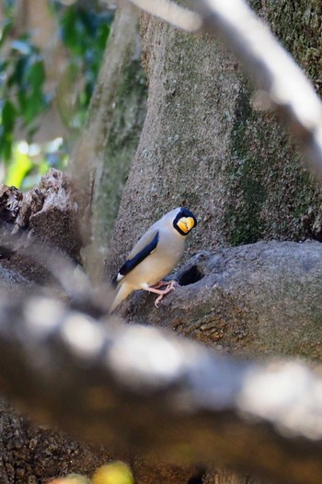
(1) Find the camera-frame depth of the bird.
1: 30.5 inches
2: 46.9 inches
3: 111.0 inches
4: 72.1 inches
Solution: 4
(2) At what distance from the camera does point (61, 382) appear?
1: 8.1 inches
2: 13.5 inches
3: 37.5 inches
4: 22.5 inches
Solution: 3
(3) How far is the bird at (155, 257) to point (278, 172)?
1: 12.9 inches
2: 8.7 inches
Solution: 2
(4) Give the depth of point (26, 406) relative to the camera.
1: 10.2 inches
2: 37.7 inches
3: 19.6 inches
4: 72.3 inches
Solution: 2
